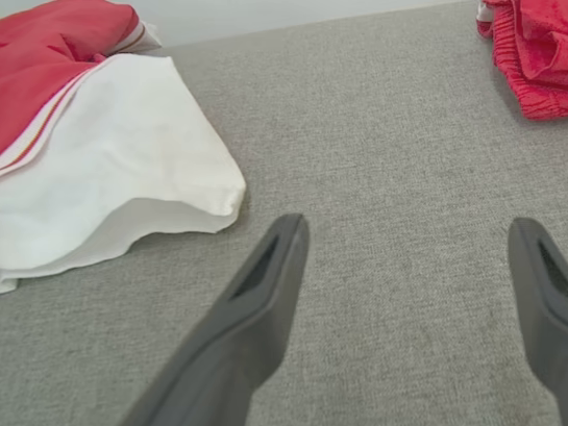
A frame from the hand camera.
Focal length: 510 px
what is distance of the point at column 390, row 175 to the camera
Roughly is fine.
I'd estimate 22 centimeters.
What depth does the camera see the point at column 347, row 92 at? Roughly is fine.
Maybe 29 centimeters.
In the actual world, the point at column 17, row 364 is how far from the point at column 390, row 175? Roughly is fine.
Close to 15 centimeters.
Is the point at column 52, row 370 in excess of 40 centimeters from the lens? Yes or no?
No
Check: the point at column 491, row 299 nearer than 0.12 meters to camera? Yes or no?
No
